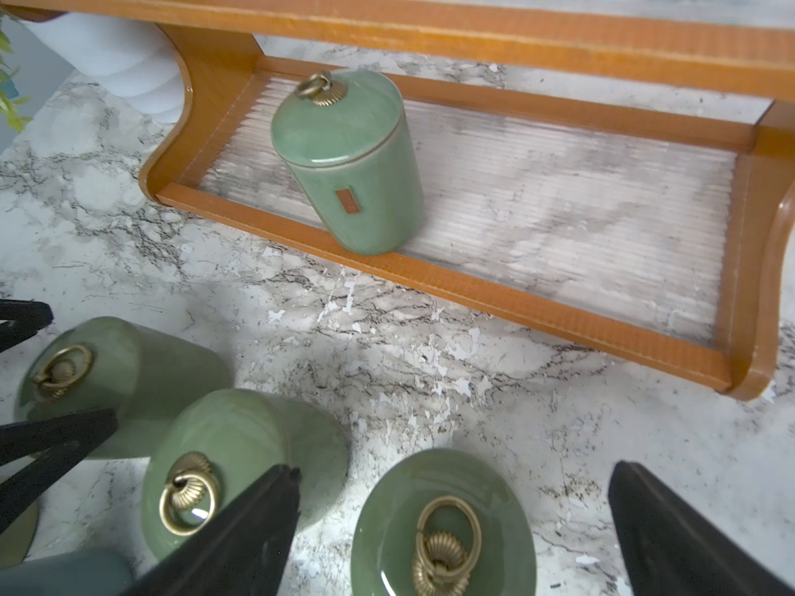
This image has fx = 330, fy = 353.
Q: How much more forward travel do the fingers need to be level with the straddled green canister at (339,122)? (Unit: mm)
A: Estimated 138mm.
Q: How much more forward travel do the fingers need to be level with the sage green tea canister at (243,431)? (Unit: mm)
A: Estimated 51mm.
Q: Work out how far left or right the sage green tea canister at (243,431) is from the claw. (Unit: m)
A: 0.101m left to line up with the sage green tea canister at (243,431).
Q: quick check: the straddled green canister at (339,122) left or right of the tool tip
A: Left, that's it.
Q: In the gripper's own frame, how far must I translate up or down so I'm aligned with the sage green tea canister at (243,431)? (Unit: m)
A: The TCP, moving up or down in gripper coordinates to center on the sage green tea canister at (243,431), needs to go 0.036m down.
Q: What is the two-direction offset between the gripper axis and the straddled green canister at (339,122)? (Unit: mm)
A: Aligning the claw with the straddled green canister at (339,122) in the gripper frame takes 64mm left and 85mm up.
